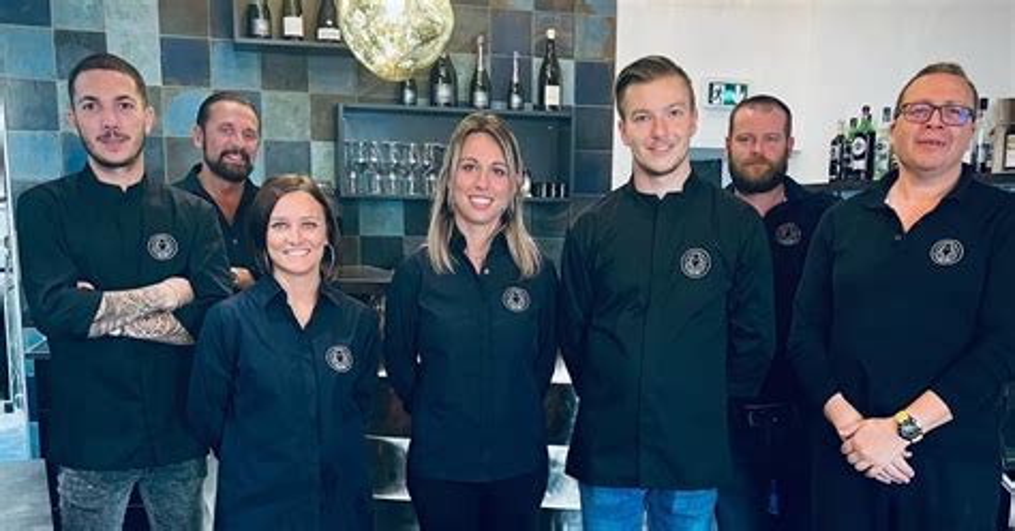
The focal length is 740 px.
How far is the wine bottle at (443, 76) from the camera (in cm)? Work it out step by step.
Edges: (442, 54), (444, 107)
Real size ≈ 25.9 cm
Size in the image = sqrt((444 - 442)^2 + (107 - 54)^2) = 53 px
Distance from the camera = focal length * real size / size in the image = 740 * 25.9 / 53 = 361.6 cm
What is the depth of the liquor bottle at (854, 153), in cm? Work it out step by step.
Edges: (858, 118), (853, 180)
Real size ≈ 21.9 cm
Size in the image = sqrt((858 - 853)^2 + (180 - 118)^2) = 62 px
Distance from the camera = focal length * real size / size in the image = 740 * 21.9 / 62 = 261.4 cm
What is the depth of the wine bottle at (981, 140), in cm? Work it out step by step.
Edges: (985, 96), (976, 172)
Real size ≈ 24.5 cm
Size in the image = sqrt((985 - 976)^2 + (172 - 96)^2) = 77 px
Distance from the camera = focal length * real size / size in the image = 740 * 24.5 / 77 = 235.5 cm
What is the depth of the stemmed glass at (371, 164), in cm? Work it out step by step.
Edges: (370, 141), (374, 195)
Real size ≈ 26.3 cm
Size in the image = sqrt((374 - 370)^2 + (195 - 141)^2) = 54 px
Distance from the camera = focal length * real size / size in the image = 740 * 26.3 / 54 = 360.4 cm
